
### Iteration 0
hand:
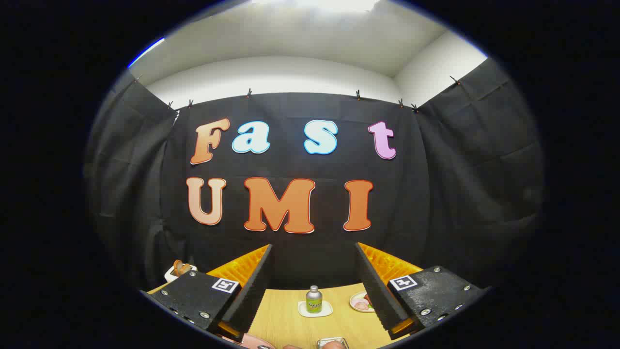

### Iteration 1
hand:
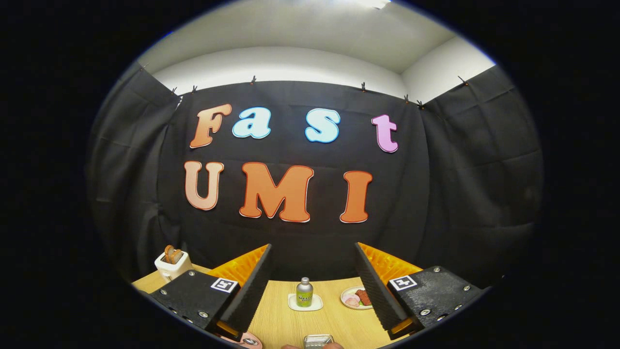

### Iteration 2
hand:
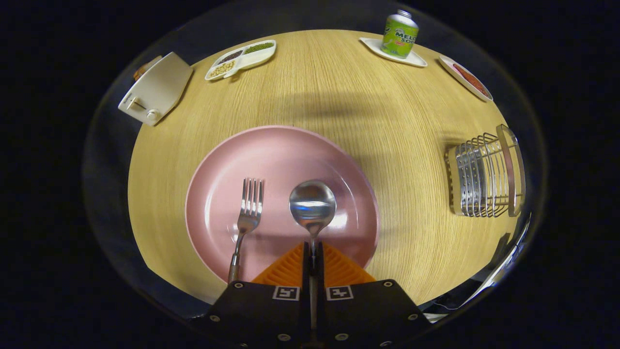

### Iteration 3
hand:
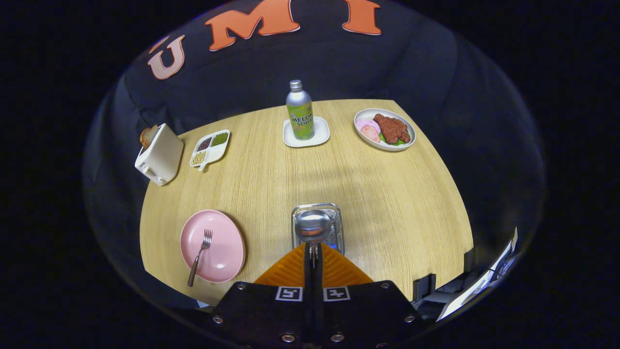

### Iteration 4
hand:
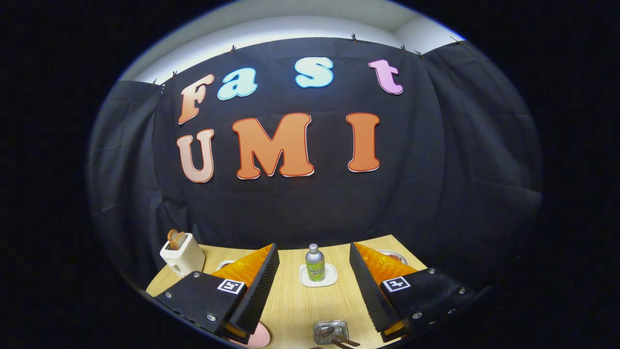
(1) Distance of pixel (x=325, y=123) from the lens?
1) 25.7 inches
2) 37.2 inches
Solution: 1
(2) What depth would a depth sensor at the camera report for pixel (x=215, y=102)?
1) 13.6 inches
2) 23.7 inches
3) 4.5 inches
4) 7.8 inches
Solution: 2
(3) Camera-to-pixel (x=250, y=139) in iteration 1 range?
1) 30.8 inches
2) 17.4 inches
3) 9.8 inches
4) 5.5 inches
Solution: 1
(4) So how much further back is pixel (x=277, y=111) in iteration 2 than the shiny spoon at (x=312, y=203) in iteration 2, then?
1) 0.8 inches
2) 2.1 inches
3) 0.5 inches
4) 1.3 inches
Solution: 2
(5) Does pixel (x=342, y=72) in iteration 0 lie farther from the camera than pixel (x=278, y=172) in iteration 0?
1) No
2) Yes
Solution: 2
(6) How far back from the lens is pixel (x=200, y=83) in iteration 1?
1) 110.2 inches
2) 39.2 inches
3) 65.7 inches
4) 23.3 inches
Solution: 2
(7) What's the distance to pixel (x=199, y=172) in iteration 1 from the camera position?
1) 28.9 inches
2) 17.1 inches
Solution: 1
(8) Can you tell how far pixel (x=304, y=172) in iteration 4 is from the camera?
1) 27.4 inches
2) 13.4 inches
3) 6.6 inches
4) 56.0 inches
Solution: 1
